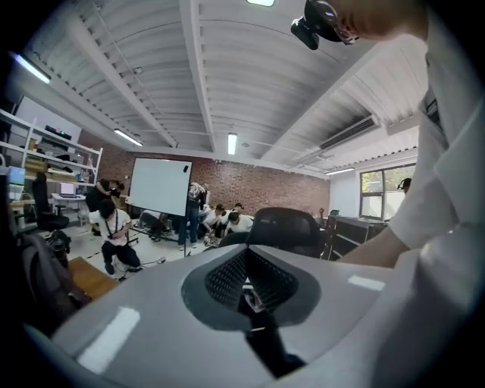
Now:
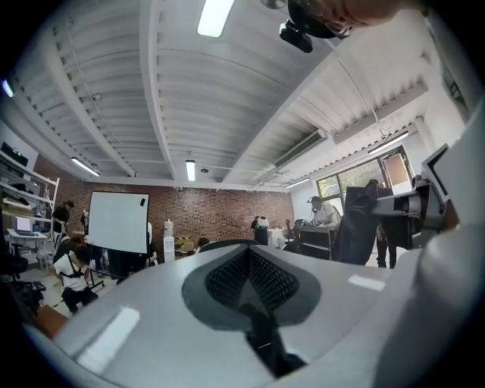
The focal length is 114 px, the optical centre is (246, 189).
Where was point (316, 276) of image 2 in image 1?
on the gripper
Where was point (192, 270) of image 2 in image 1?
on the gripper
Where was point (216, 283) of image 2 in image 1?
on the gripper
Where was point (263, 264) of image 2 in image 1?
on the gripper
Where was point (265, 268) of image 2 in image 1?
on the gripper
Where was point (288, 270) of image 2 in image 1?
on the gripper
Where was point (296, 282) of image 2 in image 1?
on the gripper
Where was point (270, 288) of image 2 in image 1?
on the gripper
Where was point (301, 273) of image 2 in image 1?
on the gripper
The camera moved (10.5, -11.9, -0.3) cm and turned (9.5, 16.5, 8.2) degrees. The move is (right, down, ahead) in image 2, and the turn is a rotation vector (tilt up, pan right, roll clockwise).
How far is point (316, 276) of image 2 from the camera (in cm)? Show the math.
Match in image 1: it moves with the camera, so can't triangulate
Estimated depth ≈ 5.2 cm
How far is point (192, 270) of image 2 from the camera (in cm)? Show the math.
Match in image 1: it moves with the camera, so can't triangulate
Estimated depth ≈ 6.2 cm
